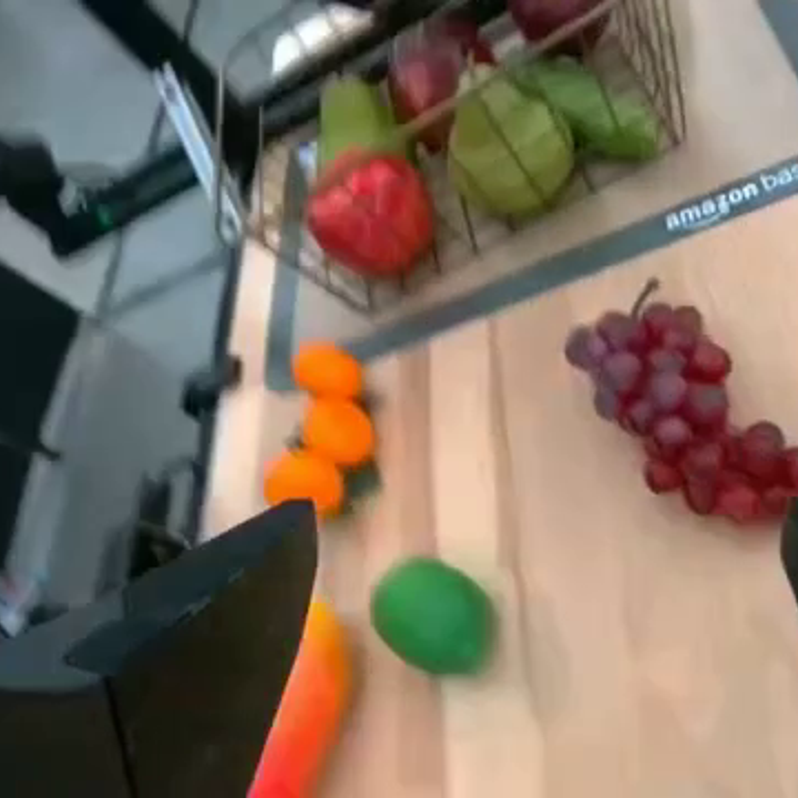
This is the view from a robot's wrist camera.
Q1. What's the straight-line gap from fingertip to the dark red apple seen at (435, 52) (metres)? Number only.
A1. 0.437

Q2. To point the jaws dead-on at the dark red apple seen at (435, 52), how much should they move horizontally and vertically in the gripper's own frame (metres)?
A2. 0.040 to the left; 0.107 up

